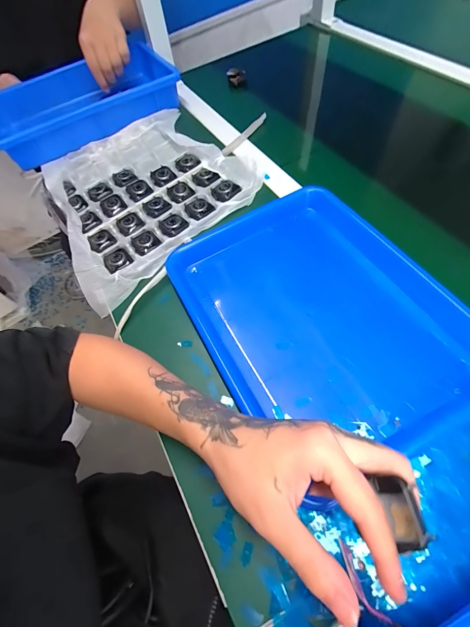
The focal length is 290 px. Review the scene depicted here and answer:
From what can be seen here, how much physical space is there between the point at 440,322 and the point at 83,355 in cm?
38.9

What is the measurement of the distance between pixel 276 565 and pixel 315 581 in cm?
12.5

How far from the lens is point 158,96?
595mm

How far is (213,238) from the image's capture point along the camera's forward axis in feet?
1.324

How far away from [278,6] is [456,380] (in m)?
1.607

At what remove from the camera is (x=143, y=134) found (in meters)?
0.572

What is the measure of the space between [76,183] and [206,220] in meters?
0.289

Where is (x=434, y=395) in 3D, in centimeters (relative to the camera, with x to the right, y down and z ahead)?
(19.6, 8.2, 29.3)

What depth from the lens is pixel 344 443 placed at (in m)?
0.184

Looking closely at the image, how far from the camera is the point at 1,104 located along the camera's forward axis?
67.9 centimetres

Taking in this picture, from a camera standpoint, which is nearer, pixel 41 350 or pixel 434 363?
pixel 41 350

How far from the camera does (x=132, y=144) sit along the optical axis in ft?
1.867

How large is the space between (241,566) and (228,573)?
0.042 feet

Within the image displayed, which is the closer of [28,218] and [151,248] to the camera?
[151,248]

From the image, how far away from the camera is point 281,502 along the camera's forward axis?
167 millimetres

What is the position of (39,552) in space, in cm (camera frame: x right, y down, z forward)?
(-17.6, 21.4, 24.3)

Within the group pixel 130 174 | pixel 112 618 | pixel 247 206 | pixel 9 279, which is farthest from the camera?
pixel 9 279

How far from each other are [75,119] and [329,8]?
25.27 inches

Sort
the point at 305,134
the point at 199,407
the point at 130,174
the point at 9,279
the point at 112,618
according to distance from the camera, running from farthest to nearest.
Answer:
the point at 9,279
the point at 305,134
the point at 130,174
the point at 112,618
the point at 199,407

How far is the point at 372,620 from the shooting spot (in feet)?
0.703

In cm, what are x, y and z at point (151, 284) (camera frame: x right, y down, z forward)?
(-11.2, -3.7, 38.2)

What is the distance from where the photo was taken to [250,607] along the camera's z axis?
0.741 ft

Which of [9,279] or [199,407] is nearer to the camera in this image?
[199,407]
